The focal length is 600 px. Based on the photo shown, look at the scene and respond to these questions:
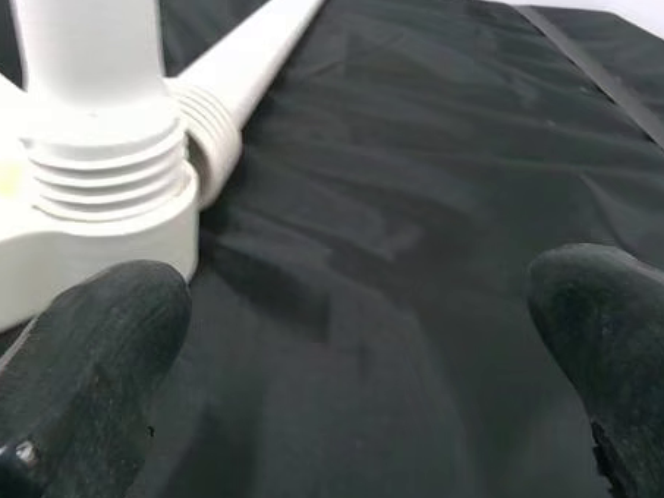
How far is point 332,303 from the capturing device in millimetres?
210

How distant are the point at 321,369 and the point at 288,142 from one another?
0.142m

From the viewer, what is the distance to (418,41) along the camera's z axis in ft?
1.433

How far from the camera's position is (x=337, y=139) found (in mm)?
303

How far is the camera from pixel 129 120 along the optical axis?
6.78 inches

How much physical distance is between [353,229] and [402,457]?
4.02 inches

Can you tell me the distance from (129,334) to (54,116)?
115 millimetres

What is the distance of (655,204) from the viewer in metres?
0.282

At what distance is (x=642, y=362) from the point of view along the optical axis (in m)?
0.074

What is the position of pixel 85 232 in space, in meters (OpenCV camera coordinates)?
(-0.076, -0.005, 0.178)

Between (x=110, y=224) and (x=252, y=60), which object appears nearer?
(x=110, y=224)

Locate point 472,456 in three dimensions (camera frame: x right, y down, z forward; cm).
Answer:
(4.0, 5.8, 16.9)

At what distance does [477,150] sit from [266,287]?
152 mm

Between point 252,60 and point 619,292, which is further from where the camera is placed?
point 252,60

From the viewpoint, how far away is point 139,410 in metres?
0.078

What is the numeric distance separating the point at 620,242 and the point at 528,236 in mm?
41

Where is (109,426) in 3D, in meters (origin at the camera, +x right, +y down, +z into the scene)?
(-0.026, 0.021, 0.069)

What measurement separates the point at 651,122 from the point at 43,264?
34.2cm

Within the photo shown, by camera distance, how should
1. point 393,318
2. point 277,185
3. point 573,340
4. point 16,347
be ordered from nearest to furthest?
point 16,347, point 573,340, point 393,318, point 277,185

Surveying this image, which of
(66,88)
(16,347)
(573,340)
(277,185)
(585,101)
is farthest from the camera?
(585,101)

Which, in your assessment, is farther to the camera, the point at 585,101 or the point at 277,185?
the point at 585,101

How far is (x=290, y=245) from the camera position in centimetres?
23.2

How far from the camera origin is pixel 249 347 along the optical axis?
19.2 cm
